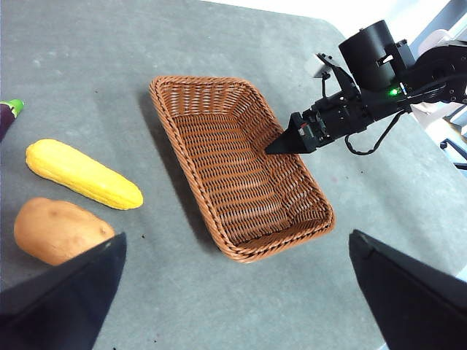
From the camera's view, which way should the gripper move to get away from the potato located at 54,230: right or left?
right
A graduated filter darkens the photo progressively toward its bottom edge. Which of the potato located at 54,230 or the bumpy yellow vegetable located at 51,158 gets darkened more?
the potato
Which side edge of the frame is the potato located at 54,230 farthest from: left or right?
right
